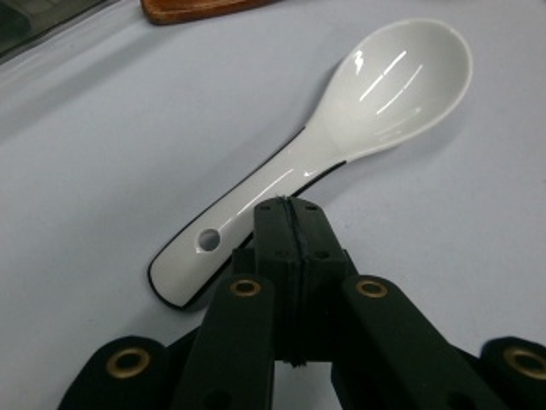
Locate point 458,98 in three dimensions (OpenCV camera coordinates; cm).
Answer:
(6.1, -3.5, 12.5)

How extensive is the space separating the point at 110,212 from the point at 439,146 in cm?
12.1

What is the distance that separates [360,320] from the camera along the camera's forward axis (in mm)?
61

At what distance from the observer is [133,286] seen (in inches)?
4.19

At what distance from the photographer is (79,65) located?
0.138m

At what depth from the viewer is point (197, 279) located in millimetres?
109

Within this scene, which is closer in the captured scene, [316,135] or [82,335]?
[82,335]

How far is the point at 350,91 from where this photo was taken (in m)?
0.133

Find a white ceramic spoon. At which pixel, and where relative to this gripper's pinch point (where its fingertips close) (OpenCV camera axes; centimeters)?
[369, 94], offset (3.1, -4.7, 2.0)

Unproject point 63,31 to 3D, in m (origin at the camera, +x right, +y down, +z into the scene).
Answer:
(-0.084, -0.070, 0.144)

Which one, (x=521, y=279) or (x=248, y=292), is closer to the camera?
(x=248, y=292)

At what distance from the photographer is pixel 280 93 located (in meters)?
0.145

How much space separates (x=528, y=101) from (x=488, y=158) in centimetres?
3.9

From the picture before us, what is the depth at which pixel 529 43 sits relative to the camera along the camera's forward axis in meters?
0.177

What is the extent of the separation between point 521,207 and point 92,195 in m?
0.148

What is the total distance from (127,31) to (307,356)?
0.143 meters

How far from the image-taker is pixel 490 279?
0.400 ft

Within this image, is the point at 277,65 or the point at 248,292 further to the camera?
the point at 277,65
